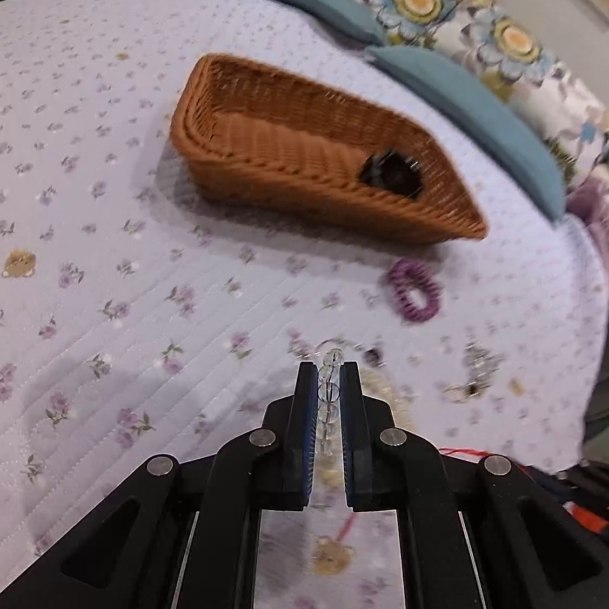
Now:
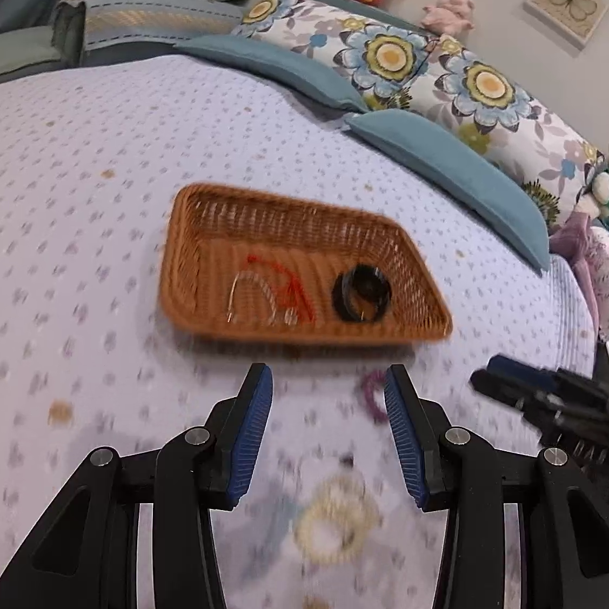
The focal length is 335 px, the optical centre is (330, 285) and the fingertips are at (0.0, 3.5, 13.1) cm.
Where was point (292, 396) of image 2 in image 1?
[310, 274]
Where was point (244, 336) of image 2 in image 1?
[263, 188]
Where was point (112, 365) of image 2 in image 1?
[95, 215]
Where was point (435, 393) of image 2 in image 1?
[466, 301]
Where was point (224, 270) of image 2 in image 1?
[242, 136]
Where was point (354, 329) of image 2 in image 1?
[389, 199]
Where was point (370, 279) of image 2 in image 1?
[400, 169]
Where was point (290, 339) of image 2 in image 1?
[317, 196]
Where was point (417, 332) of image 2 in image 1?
[453, 224]
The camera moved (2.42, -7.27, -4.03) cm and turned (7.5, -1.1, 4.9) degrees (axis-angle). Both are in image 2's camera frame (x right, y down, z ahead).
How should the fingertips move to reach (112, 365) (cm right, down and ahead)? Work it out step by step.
Same point in image 1: (95, 215)
Lens distortion: too large to triangulate
Depth: about 21.7 cm
Right of the camera: about -17.2 cm
Down from the camera: about 6.3 cm
Offset = (right, down, depth) - fingertips = (-17.2, 6.3, 21.7) - (0.0, 3.5, 13.1) = (-17.2, 2.8, 8.6) cm
Is that point where the fingertips would close? no
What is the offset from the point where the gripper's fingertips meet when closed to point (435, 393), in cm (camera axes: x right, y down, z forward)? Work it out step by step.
Same point in image 1: (466, 301)
Lens distortion: too large to triangulate
Depth: about 34.3 cm
Right of the camera: about 11.6 cm
Down from the camera: about 11.9 cm
Offset = (right, down, depth) - fingertips = (11.6, 11.9, 34.3) - (0.0, 3.5, 13.1) = (11.6, 8.4, 21.2) cm
Is that point where the fingertips would close? no
